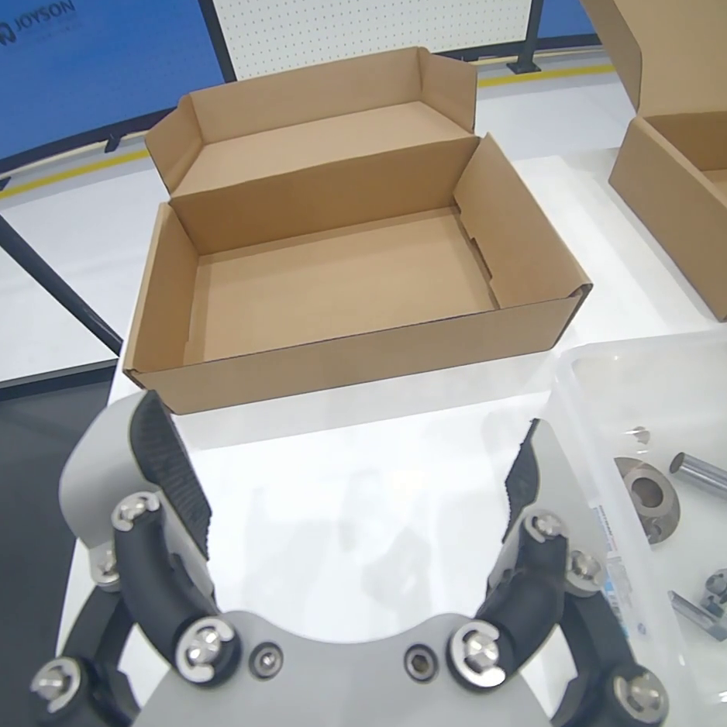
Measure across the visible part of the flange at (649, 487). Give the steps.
Real size ≈ 4.8 cm
Endpoints: (638, 460), (670, 536)
Size in the image = √((670 - 638)² + (536 - 460)²) = 82 px
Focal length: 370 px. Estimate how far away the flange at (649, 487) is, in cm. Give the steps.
Depth = focal length × real size / size in the image = 370 × 4.8 / 82 = 21.7 cm
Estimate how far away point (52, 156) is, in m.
1.757
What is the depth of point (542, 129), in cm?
123.9
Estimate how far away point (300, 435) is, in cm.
29.2
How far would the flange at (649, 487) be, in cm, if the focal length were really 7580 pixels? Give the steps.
Depth = focal length × real size / size in the image = 7580 × 4.8 / 82 = 443.7 cm
